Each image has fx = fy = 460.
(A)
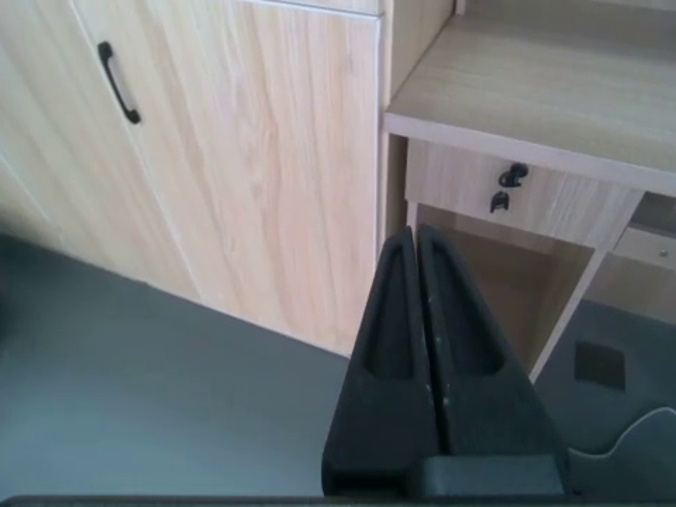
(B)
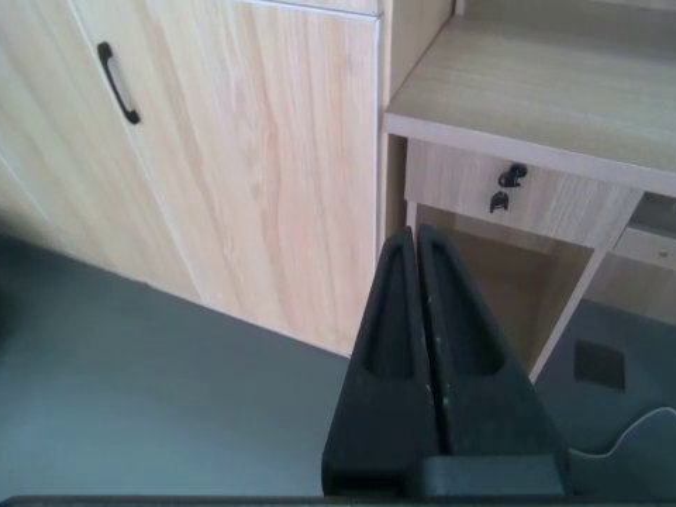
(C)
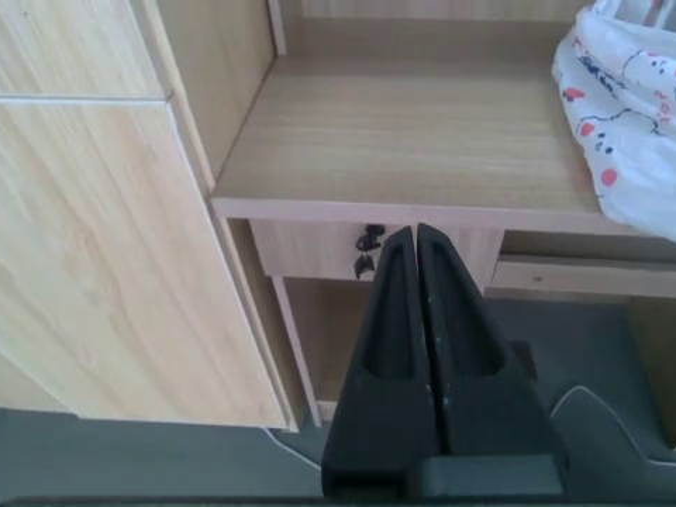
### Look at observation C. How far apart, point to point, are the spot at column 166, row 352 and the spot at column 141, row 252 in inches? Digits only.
8.8

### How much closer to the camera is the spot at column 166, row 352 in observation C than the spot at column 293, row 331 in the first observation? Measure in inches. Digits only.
10.6

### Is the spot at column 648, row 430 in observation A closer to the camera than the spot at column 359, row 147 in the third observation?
No.

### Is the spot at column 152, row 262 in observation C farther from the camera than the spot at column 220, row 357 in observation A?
No.

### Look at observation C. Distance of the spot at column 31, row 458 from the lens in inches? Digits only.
35.6

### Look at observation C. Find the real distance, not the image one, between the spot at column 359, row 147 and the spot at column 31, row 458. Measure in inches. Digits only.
34.5

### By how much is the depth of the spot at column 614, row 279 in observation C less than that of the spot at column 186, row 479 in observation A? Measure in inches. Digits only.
14.4

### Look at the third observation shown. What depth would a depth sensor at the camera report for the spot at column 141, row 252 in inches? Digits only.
20.3

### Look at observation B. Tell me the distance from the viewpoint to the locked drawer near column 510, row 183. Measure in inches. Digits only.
20.3

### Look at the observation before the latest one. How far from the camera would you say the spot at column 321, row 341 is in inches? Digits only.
36.9

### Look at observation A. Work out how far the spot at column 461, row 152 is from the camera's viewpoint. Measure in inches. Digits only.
20.4

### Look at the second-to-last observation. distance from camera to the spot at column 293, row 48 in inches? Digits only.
19.7

